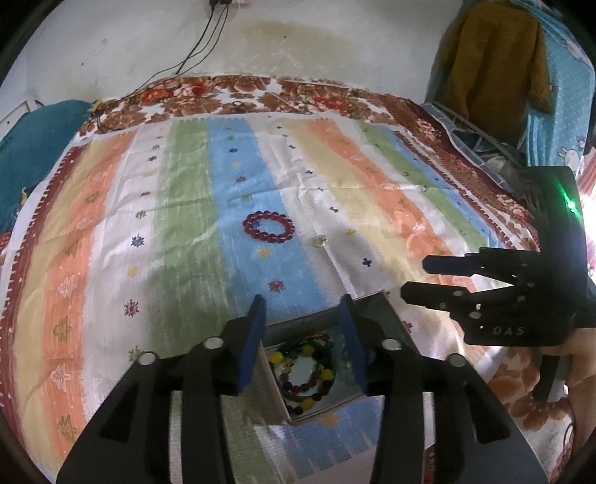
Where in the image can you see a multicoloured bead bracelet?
(307, 372)

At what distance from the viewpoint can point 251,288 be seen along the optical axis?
280 millimetres

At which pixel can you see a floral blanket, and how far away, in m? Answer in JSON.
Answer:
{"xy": [261, 97], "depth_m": 0.711}

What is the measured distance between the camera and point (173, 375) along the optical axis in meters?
0.062

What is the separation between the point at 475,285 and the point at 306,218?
0.367 meters

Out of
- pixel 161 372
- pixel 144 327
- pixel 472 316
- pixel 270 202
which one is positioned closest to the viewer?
pixel 161 372

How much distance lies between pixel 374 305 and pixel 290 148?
427 mm

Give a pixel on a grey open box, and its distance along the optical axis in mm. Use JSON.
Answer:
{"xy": [387, 317], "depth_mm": 227}

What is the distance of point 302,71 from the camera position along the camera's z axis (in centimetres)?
80.5

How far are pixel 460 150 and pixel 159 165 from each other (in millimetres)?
1318

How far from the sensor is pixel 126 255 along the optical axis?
25.9 cm

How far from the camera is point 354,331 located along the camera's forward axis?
90 mm

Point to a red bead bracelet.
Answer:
[268,227]

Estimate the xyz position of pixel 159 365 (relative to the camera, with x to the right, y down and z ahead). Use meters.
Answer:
(-0.052, 0.044, 0.063)

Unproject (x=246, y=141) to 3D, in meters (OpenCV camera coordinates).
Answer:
(-0.137, -0.257, 0.511)

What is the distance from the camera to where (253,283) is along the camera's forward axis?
285 millimetres

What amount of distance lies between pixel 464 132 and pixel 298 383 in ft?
4.505

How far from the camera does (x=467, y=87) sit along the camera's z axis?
765 mm

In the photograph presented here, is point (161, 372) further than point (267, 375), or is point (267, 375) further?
point (267, 375)

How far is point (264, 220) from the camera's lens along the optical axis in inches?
14.02

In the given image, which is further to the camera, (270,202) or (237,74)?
(237,74)

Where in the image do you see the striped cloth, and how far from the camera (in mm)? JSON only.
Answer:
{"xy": [186, 223], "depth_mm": 323}
